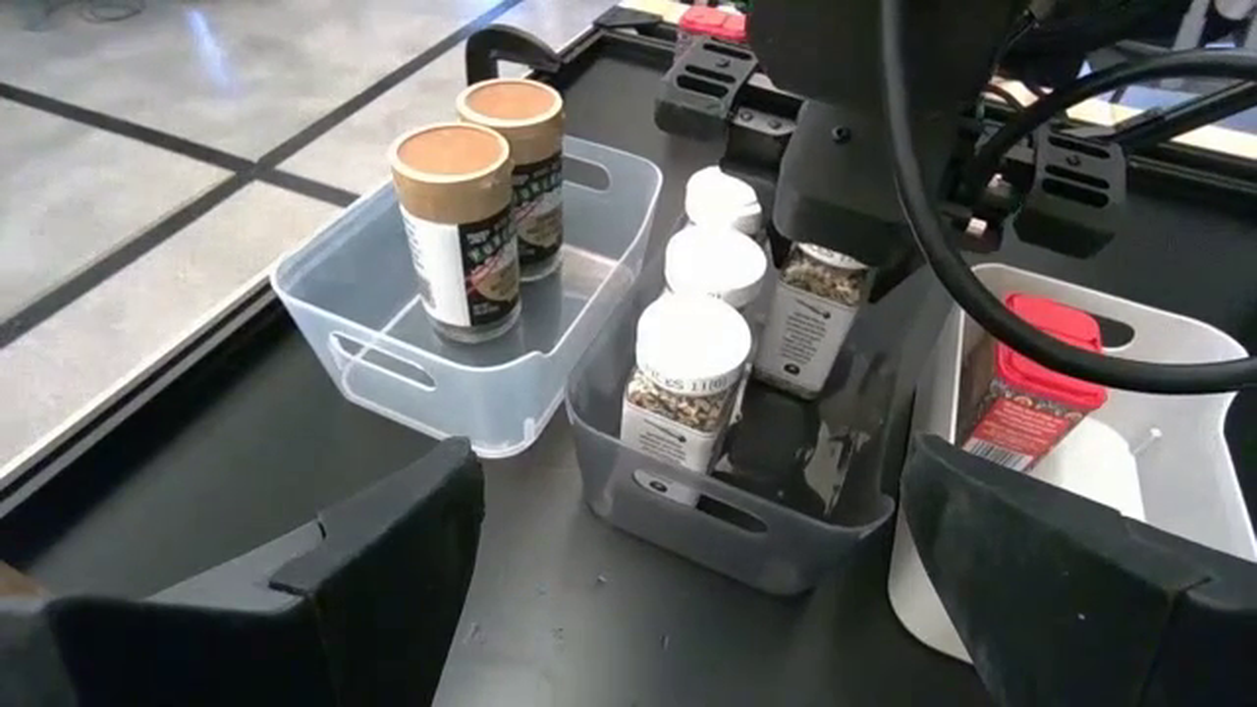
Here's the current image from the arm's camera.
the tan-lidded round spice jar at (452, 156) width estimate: 53 millimetres.
